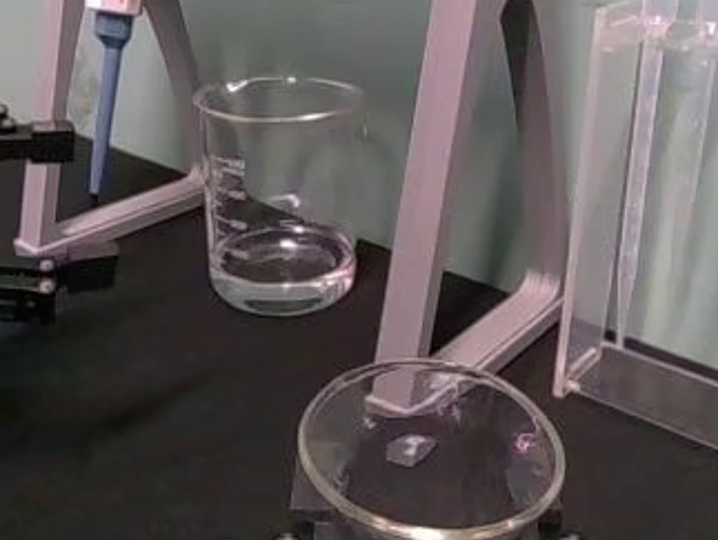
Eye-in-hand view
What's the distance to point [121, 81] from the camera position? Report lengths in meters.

0.708

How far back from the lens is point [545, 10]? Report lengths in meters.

0.381

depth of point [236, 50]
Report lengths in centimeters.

61.7

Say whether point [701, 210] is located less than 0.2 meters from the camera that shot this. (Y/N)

N

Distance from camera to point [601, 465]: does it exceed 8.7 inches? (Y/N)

Y

